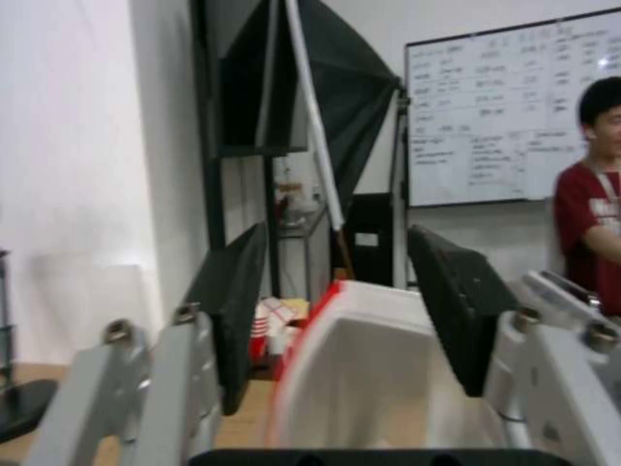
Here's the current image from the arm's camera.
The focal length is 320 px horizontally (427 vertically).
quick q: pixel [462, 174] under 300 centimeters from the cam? Yes.
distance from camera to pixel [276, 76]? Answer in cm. About 116.6 centimeters.
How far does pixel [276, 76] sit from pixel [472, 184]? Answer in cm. About 179.1 centimeters.
